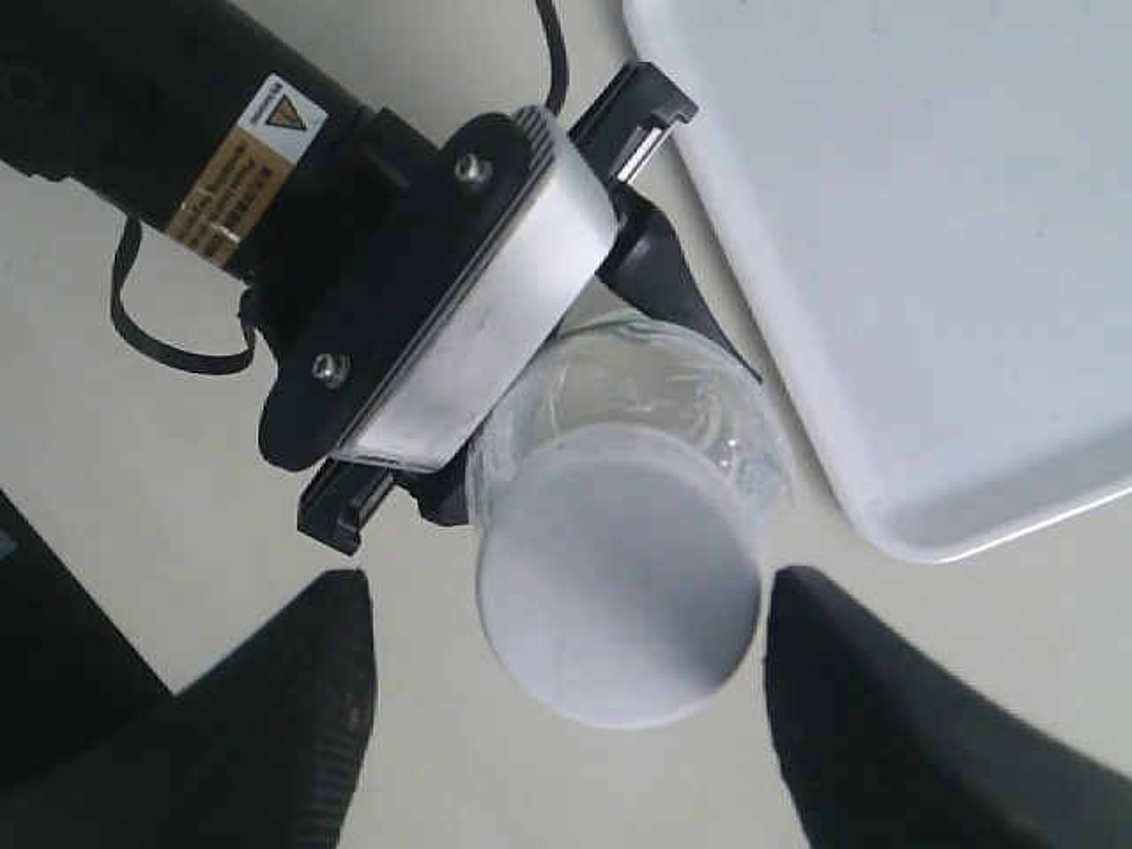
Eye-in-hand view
Input: Which sits further from the lens, the bottle cap or the yellow sticker?
Output: the yellow sticker
Input: Measure the yellow sticker at [257, 151] to the bottle cap at [618, 582], straight line. I need it in millimetres. Roughly is fine. Don't use digits.
Output: one hundred thirty-six millimetres
Input: I'm wondering whether the bottle cap is less wide than 50 millimetres.
Output: yes
